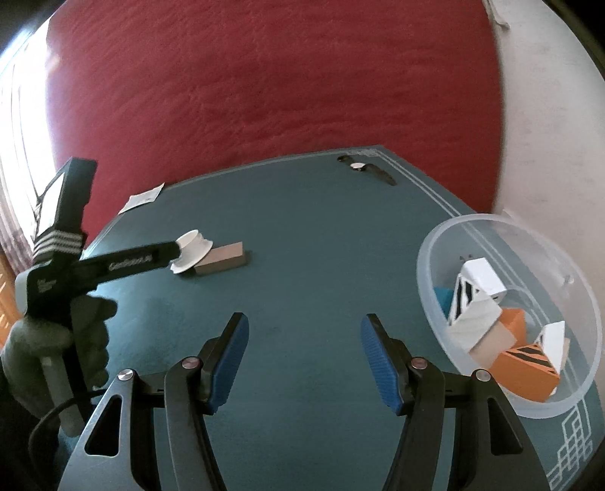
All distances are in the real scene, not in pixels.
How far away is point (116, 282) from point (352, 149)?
1.942ft

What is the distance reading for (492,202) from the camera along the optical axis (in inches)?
26.62

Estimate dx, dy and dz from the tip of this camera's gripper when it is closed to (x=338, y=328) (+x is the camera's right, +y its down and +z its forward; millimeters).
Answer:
(27, 19, 47)

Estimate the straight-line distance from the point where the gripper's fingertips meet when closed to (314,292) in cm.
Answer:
8.0

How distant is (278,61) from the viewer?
42.4cm

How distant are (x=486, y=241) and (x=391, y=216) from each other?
13.1 cm

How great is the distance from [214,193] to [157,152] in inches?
11.94

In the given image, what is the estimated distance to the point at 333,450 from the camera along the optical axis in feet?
0.34

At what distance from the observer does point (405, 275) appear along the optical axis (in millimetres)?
208

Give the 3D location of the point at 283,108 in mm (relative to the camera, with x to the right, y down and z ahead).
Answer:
(-47, -374, 504)

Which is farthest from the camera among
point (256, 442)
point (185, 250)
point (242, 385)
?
point (185, 250)

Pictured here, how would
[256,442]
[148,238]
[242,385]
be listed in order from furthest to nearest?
[148,238] → [242,385] → [256,442]

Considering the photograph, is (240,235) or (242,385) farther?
(240,235)

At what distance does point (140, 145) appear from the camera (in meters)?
0.51

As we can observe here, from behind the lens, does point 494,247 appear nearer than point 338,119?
Yes

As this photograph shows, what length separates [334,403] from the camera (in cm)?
12.9

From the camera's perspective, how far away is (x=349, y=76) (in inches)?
17.84

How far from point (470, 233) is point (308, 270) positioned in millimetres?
185

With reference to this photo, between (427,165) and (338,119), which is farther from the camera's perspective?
(427,165)

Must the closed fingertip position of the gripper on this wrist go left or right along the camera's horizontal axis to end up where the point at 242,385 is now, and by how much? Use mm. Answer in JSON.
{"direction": "left", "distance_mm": 44}

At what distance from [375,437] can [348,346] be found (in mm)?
72

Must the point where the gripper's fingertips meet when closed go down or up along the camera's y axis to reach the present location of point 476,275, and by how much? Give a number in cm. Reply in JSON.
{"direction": "up", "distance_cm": 2.0}

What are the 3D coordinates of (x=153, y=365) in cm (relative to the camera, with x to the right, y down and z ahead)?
(-13.2, 9.6, 16.1)

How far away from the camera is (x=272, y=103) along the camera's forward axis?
1.622 feet

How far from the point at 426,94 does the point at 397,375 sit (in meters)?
0.71

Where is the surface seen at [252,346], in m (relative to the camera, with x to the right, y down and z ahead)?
(-0.039, 0.071, 0.172)

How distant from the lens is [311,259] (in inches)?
9.68
